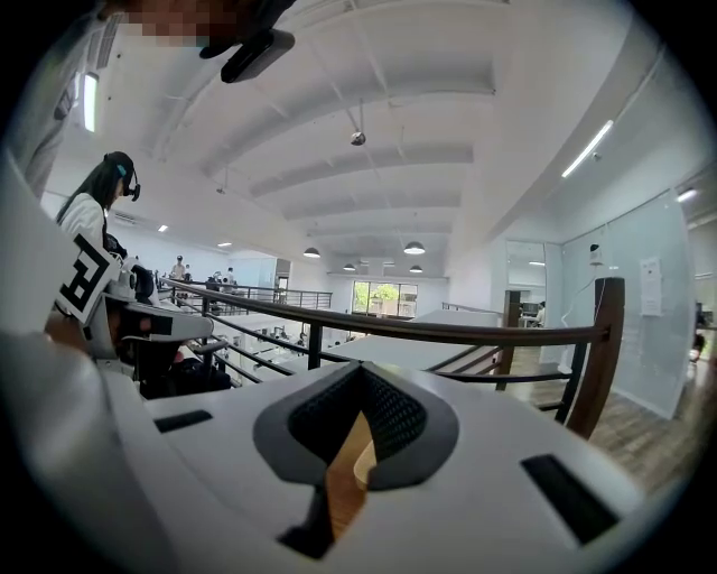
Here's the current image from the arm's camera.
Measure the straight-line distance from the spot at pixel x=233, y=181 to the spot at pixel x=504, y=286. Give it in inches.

about 267.5 in

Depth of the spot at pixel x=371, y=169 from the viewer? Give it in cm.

about 330.8 cm

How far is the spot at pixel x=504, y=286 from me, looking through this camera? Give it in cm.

about 262.1 cm

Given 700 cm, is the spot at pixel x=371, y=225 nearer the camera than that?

yep

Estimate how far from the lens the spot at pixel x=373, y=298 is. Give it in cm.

about 602.8 cm

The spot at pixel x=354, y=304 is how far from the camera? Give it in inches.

about 245.4 in

